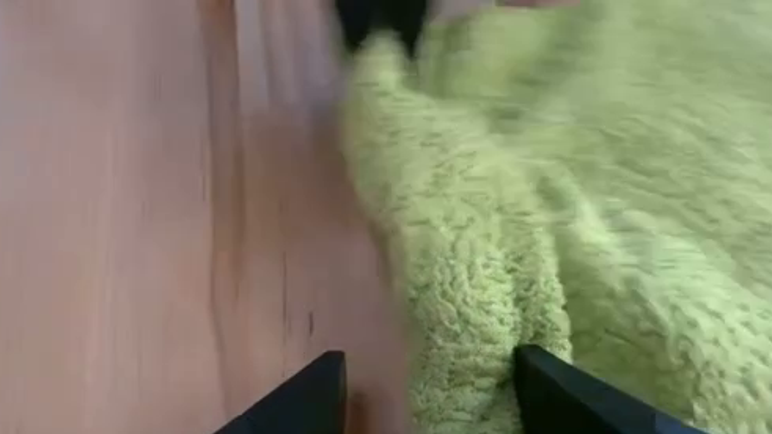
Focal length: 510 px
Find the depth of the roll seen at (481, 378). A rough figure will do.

10cm

